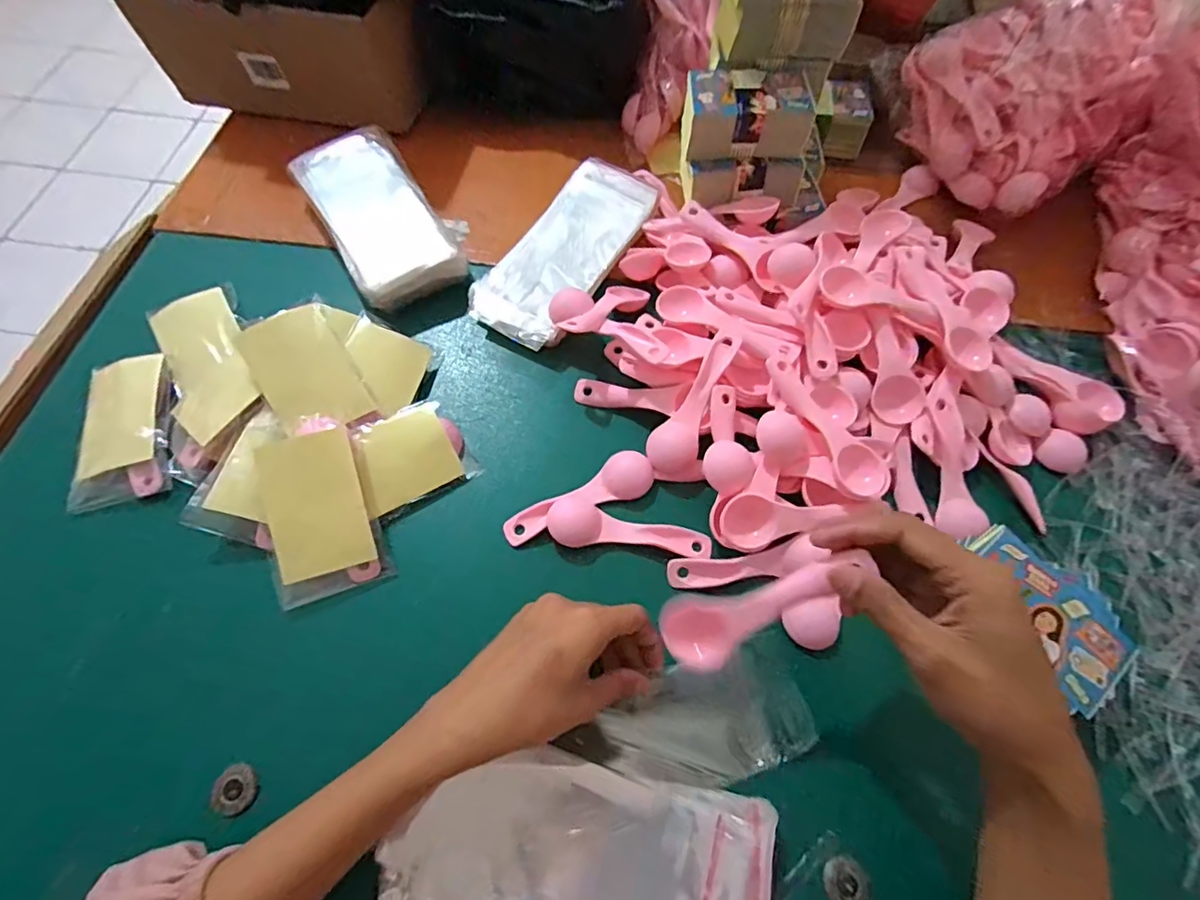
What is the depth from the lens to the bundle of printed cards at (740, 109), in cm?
42.8
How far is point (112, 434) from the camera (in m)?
0.386
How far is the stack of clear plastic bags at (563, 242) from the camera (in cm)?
46.8
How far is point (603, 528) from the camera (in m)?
0.360
